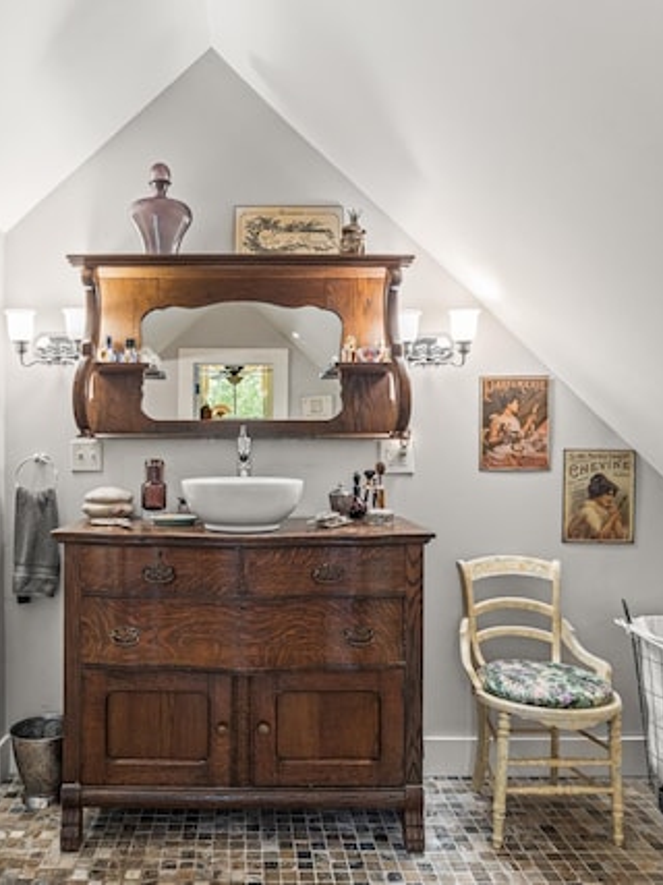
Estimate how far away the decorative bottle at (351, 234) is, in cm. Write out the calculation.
Endpoints: (354, 209), (351, 254)
Real span ≈ 16.2 cm
Apparent span = sqrt((354 - 351)^2 + (254 - 209)^2) = 45 px
Focal length ≈ 730 px
Distance from the camera = focal length * real span / apparent span = 730 * 16.2 / 45 = 262.8 cm
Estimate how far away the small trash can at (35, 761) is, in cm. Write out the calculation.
Endpoints: (35, 716), (38, 807)
Real span ≈ 31.4 cm
Apparent span = sqrt((38 - 35)^2 + (807 - 716)^2) = 91 px
Distance from the camera = focal length * real span / apparent span = 730 * 31.4 / 91 = 251.9 cm
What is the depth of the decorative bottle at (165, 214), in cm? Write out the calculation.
Endpoints: (150, 168), (180, 247)
Real span ≈ 30.3 cm
Apparent span = sqrt((180 - 150)^2 + (247 - 168)^2) = 85 px
Distance from the camera = focal length * real span / apparent span = 730 * 30.3 / 85 = 260.2 cm
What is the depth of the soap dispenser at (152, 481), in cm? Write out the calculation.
Endpoints: (153, 458), (153, 511)
Real span ≈ 19.5 cm
Apparent span = 511 - 458 = 53 px
Distance from the camera = focal length * real span / apparent span = 730 * 19.5 / 53 = 268.6 cm
